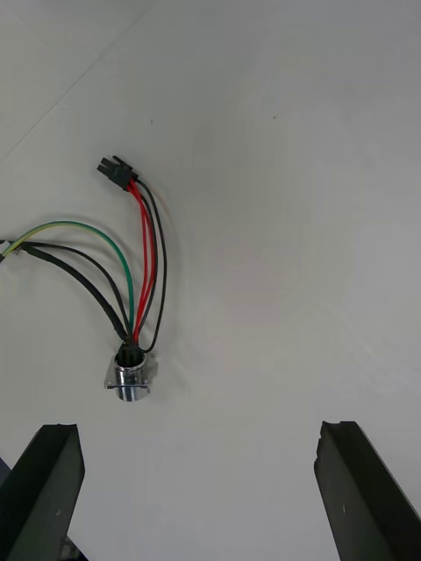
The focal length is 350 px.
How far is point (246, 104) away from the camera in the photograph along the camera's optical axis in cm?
22.7

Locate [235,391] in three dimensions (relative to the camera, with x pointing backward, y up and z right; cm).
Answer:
(-24.6, -8.1, 2.0)

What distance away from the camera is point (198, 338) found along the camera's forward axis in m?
0.245

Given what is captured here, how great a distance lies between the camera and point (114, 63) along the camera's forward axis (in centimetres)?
23.1

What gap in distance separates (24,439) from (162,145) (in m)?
0.246

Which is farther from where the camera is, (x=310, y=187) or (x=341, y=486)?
(x=310, y=187)

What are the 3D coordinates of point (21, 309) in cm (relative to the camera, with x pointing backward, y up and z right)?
(-25.5, -2.3, -13.9)

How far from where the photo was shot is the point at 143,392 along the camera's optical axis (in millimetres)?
230

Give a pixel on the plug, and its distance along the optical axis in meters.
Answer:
[113, 166], 0.232 meters

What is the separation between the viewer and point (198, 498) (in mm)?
257

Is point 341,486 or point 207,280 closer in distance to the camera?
point 341,486

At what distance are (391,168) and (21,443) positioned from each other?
33.6 centimetres

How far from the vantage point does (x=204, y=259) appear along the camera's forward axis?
0.784 feet

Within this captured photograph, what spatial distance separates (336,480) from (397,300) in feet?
0.556

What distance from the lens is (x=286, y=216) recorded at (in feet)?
0.758

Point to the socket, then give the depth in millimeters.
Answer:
(132, 377), 226 millimeters

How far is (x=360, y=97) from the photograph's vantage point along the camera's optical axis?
22.0 centimetres

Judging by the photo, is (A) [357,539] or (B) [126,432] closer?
(A) [357,539]

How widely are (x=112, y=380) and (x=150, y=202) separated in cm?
12.4
